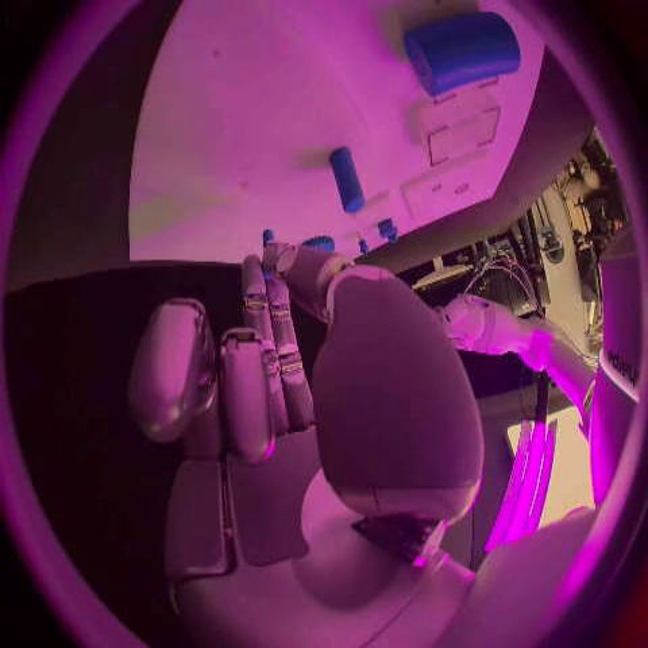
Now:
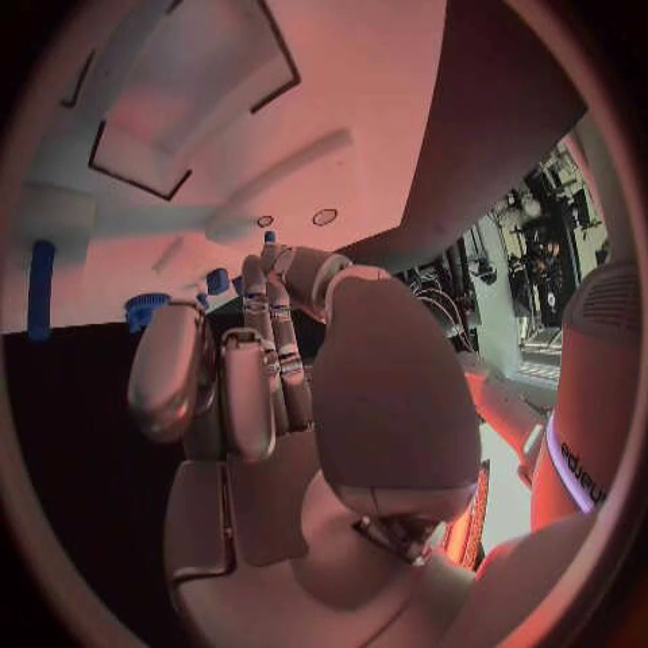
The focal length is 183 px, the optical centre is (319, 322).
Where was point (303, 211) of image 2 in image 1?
[453, 184]
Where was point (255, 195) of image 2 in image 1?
[441, 172]
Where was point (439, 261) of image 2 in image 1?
[511, 232]
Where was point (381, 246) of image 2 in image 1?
[474, 214]
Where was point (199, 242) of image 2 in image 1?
[395, 194]
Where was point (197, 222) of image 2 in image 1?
[406, 180]
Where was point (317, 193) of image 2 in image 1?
[463, 175]
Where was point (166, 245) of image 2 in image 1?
[377, 191]
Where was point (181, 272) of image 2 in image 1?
[364, 216]
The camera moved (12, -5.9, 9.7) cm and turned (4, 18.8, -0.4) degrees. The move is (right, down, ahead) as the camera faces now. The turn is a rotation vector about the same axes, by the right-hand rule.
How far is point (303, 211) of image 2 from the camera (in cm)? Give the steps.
Match in image 1: (453, 184)
Lens distortion: too large to triangulate
Estimated depth ≈ 13.1 cm
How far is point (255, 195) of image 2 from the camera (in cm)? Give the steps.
Match in image 1: (441, 172)
Lens distortion: too large to triangulate
Estimated depth ≈ 9.9 cm
